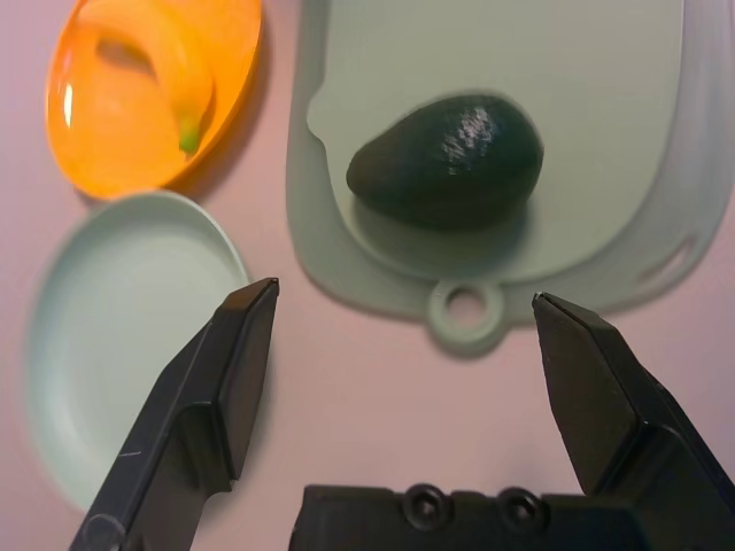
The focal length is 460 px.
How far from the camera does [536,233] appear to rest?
214 millimetres

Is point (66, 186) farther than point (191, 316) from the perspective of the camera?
Yes

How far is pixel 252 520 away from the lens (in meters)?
0.258

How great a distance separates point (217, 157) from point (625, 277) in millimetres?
253

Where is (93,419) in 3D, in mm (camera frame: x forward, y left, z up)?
(308, 186, -97)

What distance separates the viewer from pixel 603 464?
0.280ft

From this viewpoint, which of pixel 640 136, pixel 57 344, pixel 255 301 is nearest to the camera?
pixel 255 301

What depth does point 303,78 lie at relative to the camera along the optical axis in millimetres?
286

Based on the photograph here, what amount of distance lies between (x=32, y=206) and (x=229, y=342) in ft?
1.305

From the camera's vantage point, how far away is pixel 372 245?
0.249 m

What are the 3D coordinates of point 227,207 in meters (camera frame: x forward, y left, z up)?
(0.299, 0.091, 0.047)

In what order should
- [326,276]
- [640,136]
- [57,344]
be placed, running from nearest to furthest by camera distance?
[640,136] → [326,276] → [57,344]

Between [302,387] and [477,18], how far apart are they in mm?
222

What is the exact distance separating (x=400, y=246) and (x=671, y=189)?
0.124 metres

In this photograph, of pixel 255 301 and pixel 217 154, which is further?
pixel 217 154

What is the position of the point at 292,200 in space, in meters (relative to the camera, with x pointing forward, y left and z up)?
(0.278, 0.046, 0.047)

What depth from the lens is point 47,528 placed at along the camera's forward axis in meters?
0.324

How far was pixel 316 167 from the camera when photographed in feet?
0.896

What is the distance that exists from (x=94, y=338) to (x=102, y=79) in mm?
203

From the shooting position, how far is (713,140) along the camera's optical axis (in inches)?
7.41

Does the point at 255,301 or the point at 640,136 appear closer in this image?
the point at 255,301

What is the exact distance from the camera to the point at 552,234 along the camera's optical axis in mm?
211

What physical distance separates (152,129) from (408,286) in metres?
0.231
